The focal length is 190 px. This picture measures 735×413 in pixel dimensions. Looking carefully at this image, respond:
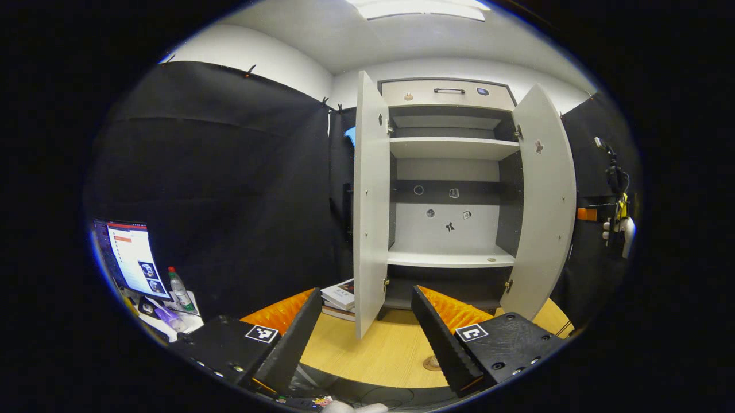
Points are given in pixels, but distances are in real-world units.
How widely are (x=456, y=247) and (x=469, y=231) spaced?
11.1 centimetres

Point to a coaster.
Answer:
[432, 362]

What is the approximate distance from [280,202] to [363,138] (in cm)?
71.8

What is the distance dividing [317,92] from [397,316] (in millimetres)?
1999

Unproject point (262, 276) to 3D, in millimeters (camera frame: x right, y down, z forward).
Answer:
(-560, 387, 782)

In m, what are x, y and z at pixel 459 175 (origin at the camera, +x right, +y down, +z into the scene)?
(0.385, -0.173, 0.736)

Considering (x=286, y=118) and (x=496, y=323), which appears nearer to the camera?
(x=496, y=323)

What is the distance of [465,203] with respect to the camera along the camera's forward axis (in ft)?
2.443

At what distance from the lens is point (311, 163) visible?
1043 millimetres

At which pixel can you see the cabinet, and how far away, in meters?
(451, 194), 0.757 meters

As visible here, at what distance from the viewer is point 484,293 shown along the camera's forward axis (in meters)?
0.582

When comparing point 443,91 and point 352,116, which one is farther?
point 352,116

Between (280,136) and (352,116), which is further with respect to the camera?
(352,116)

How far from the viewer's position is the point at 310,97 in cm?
92.9

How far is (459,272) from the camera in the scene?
751 millimetres

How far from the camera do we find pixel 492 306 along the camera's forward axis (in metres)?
0.479

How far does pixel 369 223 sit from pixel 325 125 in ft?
3.329

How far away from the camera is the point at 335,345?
505 mm

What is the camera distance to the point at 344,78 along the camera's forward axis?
145.7 cm
